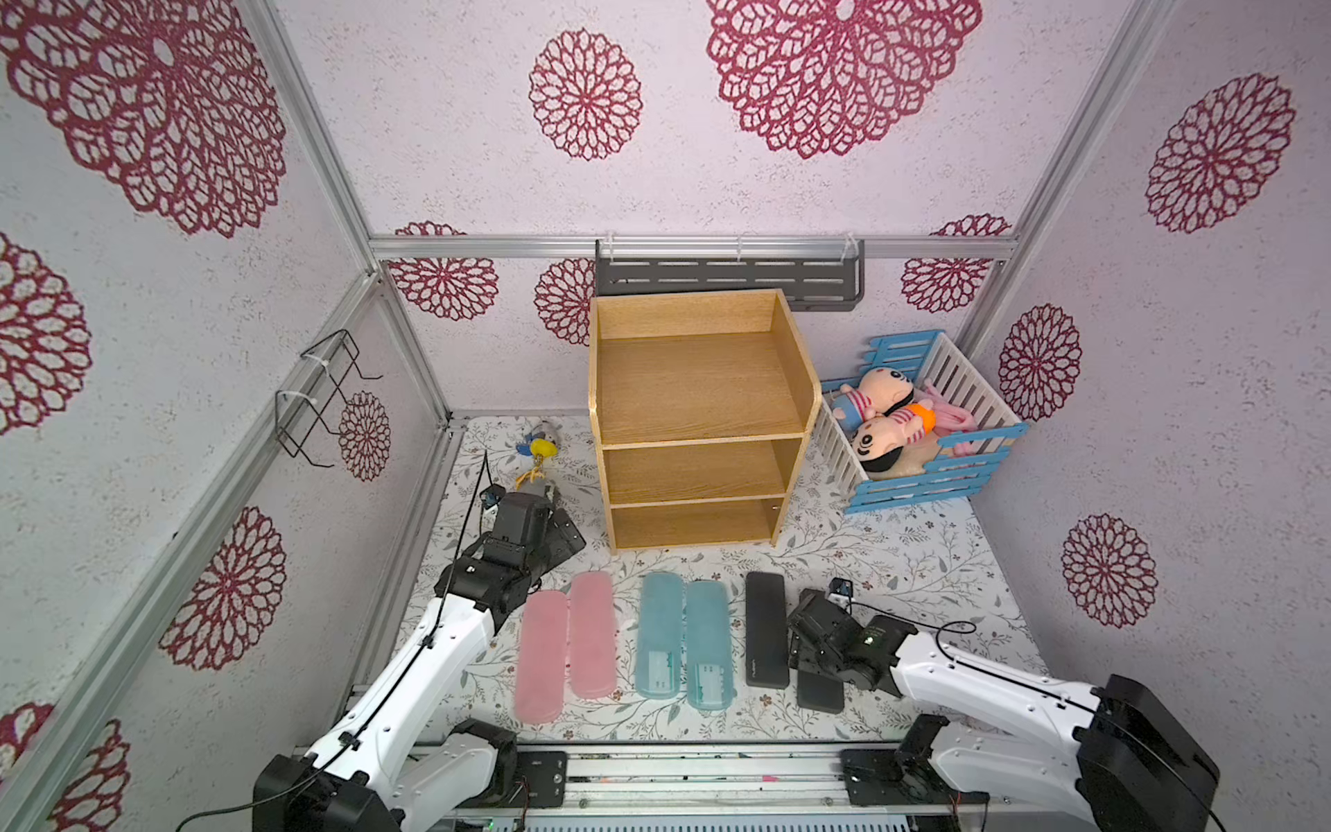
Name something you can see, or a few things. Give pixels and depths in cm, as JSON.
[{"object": "pink plush toy", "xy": [950, 418], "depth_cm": 105.2}, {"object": "blue white toy crib", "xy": [918, 421], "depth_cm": 99.7}, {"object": "yellow blue toy figure", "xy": [535, 443], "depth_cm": 113.1}, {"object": "aluminium base rail", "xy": [771, 784], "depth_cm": 76.0}, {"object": "wooden three-tier shelf", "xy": [705, 408], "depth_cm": 80.5}]
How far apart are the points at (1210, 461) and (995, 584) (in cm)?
40.4
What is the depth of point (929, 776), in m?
0.648
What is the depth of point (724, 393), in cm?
82.1
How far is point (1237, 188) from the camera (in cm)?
61.0
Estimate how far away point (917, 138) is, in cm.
83.3
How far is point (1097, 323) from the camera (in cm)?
81.6
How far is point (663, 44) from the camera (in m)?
0.735
